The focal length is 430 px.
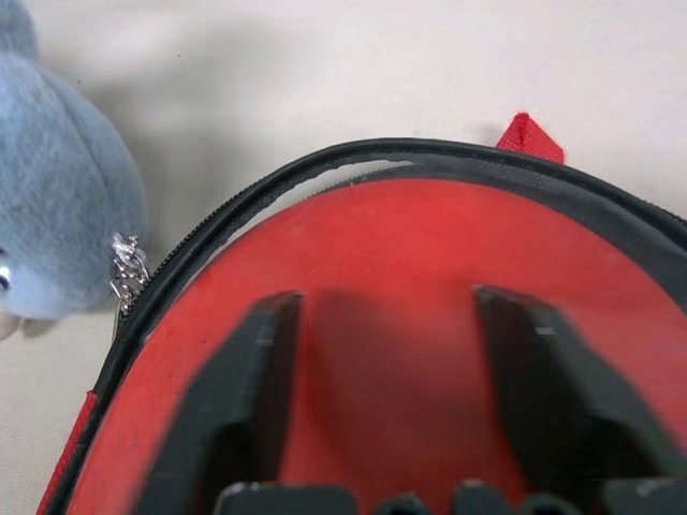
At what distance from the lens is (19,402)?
0.145 m

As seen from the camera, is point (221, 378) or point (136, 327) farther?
point (136, 327)

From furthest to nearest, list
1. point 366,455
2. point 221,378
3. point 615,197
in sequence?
point 615,197 > point 366,455 > point 221,378

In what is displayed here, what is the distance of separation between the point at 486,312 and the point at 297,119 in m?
0.120

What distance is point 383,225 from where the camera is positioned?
0.398 feet

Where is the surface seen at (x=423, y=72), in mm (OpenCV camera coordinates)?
(37, -81, 183)

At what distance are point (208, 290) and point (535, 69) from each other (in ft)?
0.508

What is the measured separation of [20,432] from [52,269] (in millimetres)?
62

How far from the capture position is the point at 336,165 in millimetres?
150

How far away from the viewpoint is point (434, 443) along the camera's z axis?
92 millimetres

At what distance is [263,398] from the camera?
68 mm

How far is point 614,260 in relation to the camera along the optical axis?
11.0 cm

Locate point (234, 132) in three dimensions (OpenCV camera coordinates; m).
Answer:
(-0.045, -0.055, 0.184)

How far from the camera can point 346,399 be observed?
99 mm

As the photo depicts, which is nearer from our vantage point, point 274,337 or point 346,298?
point 274,337

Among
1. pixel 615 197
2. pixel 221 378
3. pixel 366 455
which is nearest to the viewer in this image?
pixel 221 378

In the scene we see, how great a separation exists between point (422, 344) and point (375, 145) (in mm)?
76

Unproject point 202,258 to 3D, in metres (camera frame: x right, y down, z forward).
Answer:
(-0.042, 0.000, 0.132)

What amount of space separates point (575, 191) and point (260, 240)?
0.098 metres

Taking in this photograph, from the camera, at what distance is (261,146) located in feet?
0.583

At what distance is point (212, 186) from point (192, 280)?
0.192 ft

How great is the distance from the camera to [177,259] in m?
0.130

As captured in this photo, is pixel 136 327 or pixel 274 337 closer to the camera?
pixel 274 337
